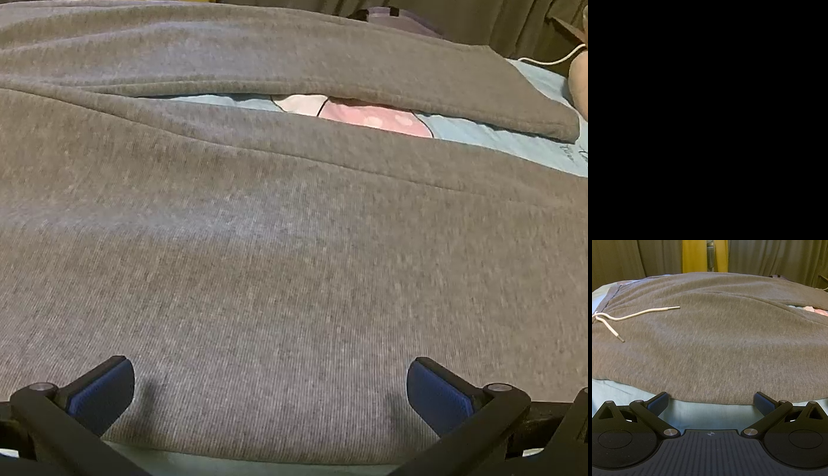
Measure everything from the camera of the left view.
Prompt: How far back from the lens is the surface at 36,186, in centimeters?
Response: 21.2 cm

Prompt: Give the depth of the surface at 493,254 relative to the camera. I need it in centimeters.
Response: 26.0 cm

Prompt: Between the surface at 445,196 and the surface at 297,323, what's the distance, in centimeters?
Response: 15.0 cm

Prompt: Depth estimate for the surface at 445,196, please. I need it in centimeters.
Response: 28.4 cm

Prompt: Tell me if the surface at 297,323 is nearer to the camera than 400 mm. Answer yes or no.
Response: yes

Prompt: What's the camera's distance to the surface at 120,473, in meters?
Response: 0.058 m

